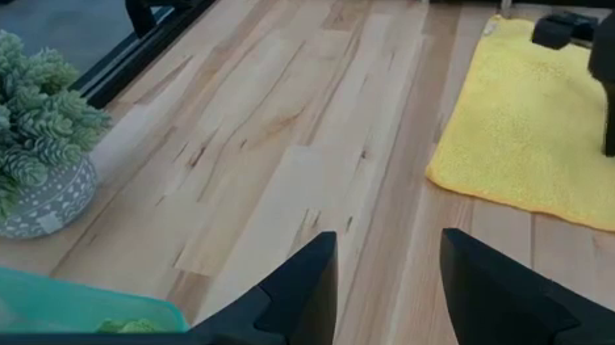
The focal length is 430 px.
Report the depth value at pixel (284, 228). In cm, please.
34.3 cm
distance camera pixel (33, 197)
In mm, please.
331 mm
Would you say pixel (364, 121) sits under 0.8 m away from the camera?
Yes
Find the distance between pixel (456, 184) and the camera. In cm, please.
34.7 cm
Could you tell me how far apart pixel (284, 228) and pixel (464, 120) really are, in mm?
203 mm
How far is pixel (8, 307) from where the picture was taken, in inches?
12.4 in
